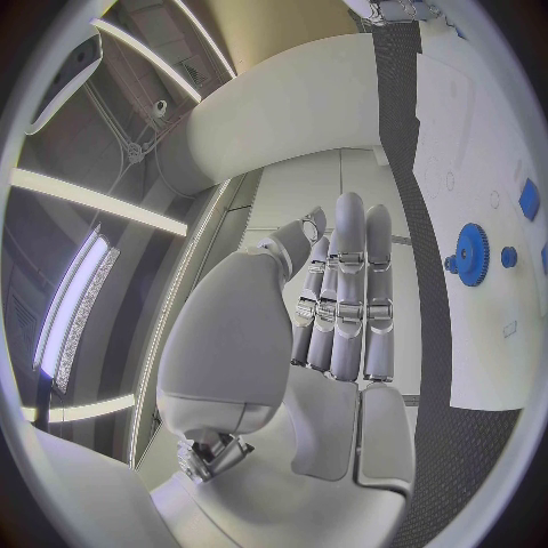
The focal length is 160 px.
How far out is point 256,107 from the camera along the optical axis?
37.88 inches

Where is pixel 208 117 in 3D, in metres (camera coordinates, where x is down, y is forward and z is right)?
(-1.156, 1.052, -0.614)

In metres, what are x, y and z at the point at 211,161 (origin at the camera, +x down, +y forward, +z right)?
(-0.975, 1.402, -0.683)

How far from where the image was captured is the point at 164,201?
1.648 m

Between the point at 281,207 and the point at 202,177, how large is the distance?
1004 millimetres

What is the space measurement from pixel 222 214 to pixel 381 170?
2065mm

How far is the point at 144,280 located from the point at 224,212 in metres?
1.331

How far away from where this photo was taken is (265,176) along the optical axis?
1713mm

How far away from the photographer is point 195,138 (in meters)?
1.215

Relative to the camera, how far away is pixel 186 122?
112.9 centimetres

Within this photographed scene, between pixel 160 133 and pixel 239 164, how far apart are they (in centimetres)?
127.1

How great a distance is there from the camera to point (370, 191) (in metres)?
1.157

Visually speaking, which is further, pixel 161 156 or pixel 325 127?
pixel 161 156

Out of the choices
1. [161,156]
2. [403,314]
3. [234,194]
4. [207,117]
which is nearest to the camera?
[403,314]

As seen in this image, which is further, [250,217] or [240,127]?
[250,217]

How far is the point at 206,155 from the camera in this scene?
4.444 ft

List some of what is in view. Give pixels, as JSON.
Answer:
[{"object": "gear", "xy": [470, 250]}]

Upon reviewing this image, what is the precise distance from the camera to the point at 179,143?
125.9 centimetres
